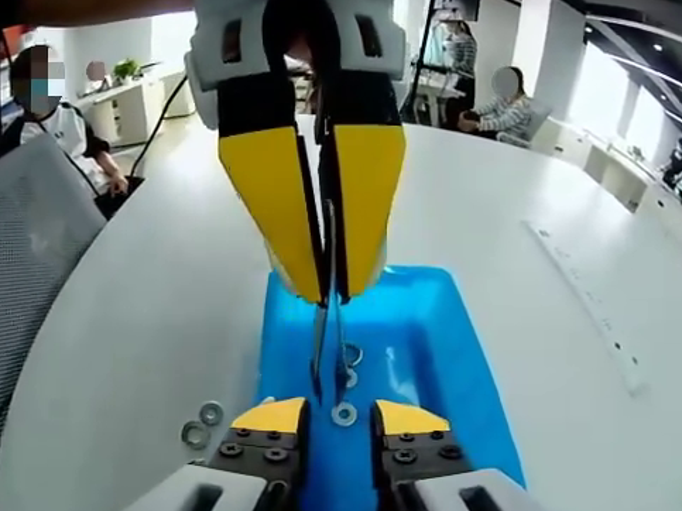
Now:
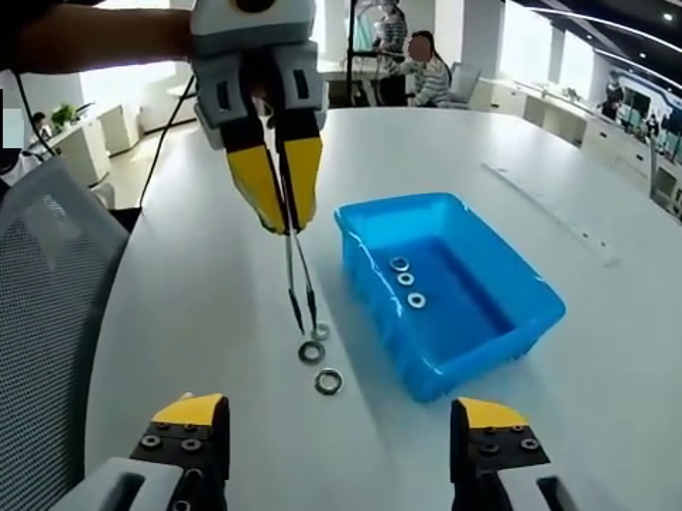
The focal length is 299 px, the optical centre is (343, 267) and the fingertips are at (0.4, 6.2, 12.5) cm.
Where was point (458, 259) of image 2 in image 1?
[432, 361]
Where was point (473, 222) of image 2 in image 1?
[461, 316]
